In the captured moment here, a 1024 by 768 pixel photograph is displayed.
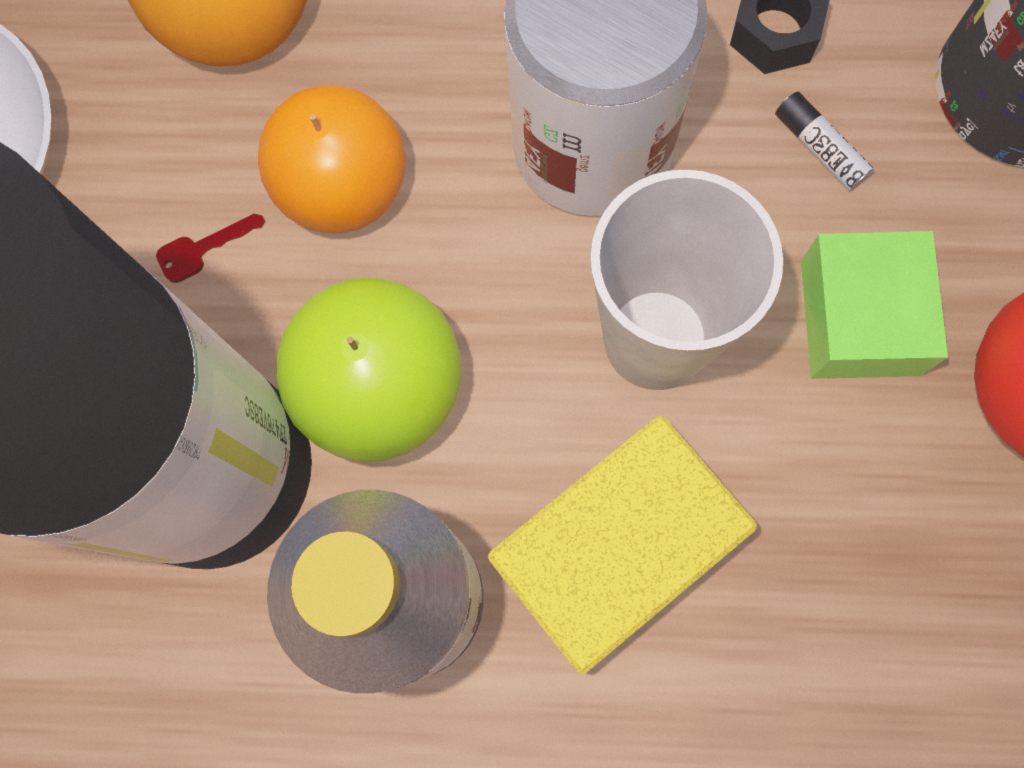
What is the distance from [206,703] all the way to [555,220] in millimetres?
257

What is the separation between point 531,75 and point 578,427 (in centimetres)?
15.3

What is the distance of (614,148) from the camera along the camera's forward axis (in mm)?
405

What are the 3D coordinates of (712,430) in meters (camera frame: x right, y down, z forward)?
(0.087, 0.020, 0.450)

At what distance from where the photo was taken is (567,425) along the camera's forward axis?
1.484 ft

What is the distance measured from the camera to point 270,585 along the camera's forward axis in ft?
1.13

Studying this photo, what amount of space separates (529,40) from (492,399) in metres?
0.15

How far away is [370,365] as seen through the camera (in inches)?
15.38

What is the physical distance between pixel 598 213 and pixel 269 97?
167mm

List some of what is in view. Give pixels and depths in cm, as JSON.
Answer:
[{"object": "battery", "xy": [824, 141], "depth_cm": 46.5}, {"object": "bottle", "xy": [373, 593], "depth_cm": 30.3}]

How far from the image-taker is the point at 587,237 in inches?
18.60

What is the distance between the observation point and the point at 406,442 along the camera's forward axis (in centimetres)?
40.8

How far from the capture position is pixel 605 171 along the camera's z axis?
0.42m

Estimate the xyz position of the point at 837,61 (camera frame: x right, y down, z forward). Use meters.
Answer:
(0.153, -0.152, 0.489)

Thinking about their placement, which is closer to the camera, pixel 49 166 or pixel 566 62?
pixel 566 62

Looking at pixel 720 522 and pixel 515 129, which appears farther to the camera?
pixel 515 129

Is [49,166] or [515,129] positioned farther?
[49,166]

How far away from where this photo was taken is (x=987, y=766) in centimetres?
41.5
